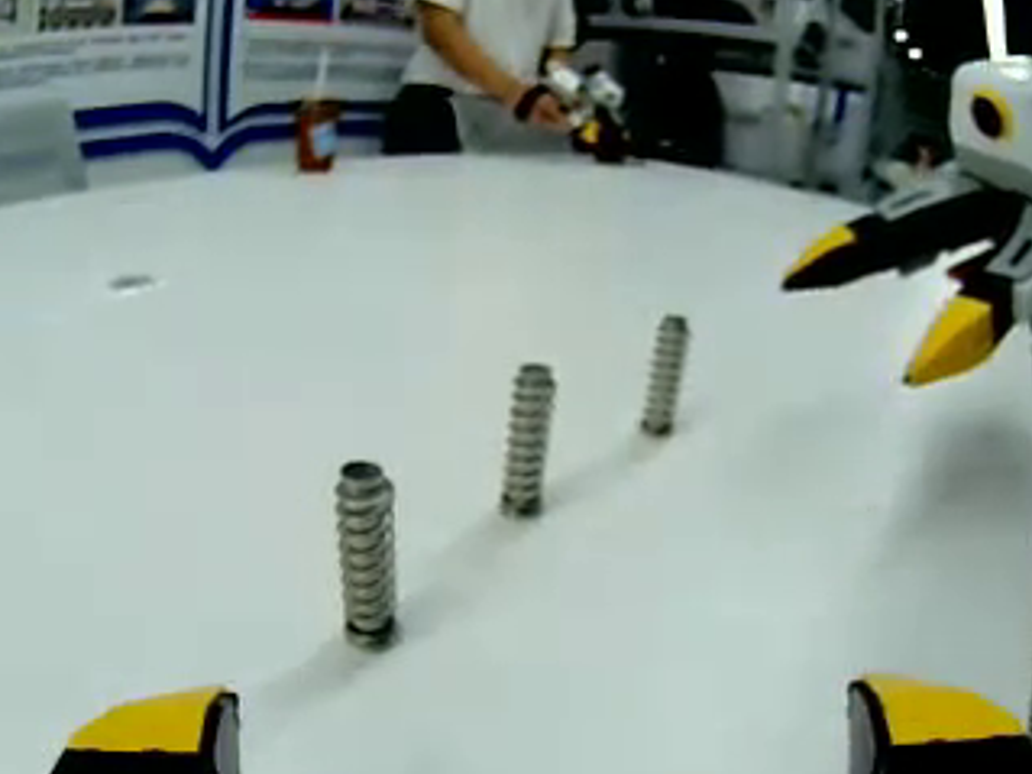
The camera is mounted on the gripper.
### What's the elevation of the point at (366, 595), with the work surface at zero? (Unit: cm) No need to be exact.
Relative to the work surface, the height of the point at (366, 595) is 2 cm.

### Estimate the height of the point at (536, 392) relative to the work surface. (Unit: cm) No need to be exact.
Relative to the work surface, the height of the point at (536, 392) is 5 cm.

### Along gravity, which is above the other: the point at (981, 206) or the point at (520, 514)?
Of the point at (981, 206) and the point at (520, 514), the point at (981, 206) is higher.

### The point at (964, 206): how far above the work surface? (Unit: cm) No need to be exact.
Measured up from the work surface, the point at (964, 206) is at 14 cm.

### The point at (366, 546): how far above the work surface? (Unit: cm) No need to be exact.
Relative to the work surface, the height of the point at (366, 546) is 4 cm.

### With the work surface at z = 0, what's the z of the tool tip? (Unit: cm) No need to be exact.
To bring its tips level with the work surface, the hand must descend 5 cm.

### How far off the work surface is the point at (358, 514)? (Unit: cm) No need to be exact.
Relative to the work surface, the height of the point at (358, 514) is 5 cm.

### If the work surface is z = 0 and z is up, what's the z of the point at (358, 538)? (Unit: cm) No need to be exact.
Measured up from the work surface, the point at (358, 538) is at 4 cm.

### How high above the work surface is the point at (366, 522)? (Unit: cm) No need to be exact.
The point at (366, 522) is 5 cm above the work surface.

